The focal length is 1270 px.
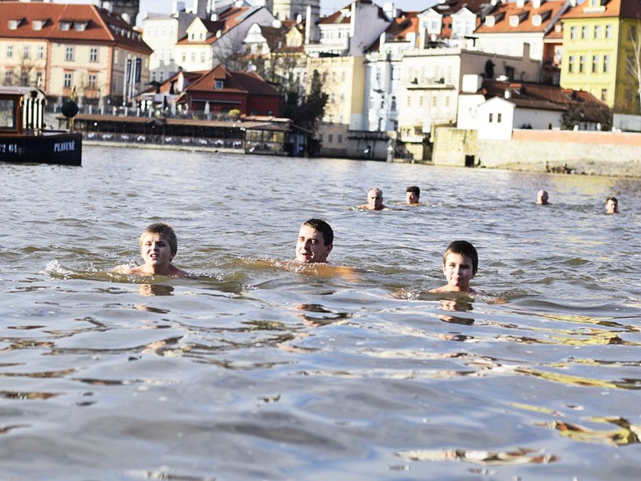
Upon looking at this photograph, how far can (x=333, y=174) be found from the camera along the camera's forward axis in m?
49.3

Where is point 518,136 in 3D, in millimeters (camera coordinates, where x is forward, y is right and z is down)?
(77409, 12033, -6309)

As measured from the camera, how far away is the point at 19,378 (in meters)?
5.63

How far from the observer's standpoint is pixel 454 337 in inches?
294

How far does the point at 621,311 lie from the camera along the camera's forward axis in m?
9.49

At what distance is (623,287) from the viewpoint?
11.3 m

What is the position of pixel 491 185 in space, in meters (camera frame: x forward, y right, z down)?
(43.70, 5.88, -1.89)

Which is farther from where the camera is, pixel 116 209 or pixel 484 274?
pixel 116 209

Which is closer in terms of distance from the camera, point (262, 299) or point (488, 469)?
point (488, 469)

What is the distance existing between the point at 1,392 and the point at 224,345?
63.1 inches

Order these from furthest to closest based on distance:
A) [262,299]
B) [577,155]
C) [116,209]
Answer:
1. [577,155]
2. [116,209]
3. [262,299]

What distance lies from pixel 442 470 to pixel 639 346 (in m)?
3.51

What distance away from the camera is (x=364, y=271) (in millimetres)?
11081

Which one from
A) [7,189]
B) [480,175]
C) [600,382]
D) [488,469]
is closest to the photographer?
[488,469]

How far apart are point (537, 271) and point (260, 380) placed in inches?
278

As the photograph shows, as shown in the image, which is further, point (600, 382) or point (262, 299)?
point (262, 299)

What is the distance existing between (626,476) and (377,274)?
6557 millimetres

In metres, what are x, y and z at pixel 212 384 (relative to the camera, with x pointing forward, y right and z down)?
(5.58, -0.47, 0.63)

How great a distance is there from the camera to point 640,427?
528 centimetres

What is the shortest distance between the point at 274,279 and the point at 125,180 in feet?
72.6

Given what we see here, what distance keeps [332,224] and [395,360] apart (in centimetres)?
1194

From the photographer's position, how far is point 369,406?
534cm

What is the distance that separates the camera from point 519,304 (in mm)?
9567
